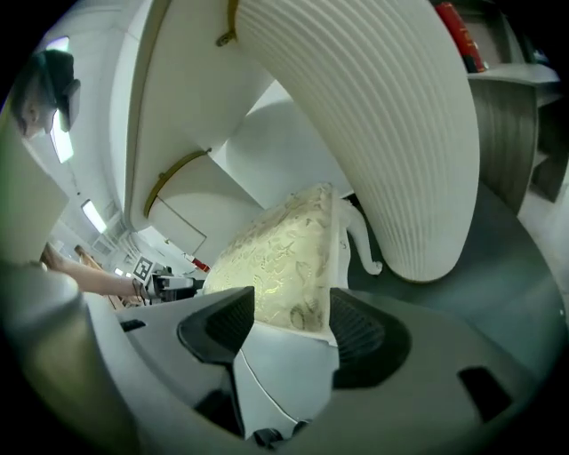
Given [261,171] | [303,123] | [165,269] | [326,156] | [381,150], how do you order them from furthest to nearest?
[261,171] → [326,156] → [303,123] → [165,269] → [381,150]

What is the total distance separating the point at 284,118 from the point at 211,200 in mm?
457

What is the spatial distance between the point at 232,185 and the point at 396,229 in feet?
1.788

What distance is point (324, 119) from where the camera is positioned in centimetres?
17.8

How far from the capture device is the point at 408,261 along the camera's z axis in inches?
10.59

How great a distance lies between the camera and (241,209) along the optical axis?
494 millimetres

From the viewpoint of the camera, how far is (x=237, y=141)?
0.596m

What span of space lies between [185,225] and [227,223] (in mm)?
146

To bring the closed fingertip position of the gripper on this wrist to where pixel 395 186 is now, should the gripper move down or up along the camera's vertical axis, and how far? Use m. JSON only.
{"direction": "up", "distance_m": 0.113}

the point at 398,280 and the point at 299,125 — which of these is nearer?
the point at 398,280

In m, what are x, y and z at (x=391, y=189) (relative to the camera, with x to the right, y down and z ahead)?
(0.171, -0.057, 0.182)

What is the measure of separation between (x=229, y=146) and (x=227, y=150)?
0.110ft

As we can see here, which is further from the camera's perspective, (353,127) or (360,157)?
(360,157)

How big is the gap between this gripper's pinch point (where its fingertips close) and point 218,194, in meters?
0.439

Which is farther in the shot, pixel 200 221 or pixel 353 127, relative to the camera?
pixel 200 221

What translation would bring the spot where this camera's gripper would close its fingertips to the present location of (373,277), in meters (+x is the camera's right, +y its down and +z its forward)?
(0.328, 0.144, 0.319)

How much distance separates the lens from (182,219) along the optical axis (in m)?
0.382

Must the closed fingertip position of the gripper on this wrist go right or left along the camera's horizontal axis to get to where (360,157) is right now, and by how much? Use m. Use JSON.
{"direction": "right", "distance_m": 0.125}

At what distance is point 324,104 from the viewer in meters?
0.149

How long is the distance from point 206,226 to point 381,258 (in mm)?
655

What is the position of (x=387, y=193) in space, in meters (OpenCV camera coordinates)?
(0.172, -0.053, 0.195)

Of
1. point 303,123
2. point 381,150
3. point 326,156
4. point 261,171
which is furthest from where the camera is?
point 261,171

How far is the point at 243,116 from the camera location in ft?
1.584

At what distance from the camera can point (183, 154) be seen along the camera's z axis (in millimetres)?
341

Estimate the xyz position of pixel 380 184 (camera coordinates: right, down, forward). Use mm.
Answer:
(158, -67, 193)

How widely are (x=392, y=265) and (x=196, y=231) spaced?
2.135ft

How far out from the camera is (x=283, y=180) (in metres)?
0.716
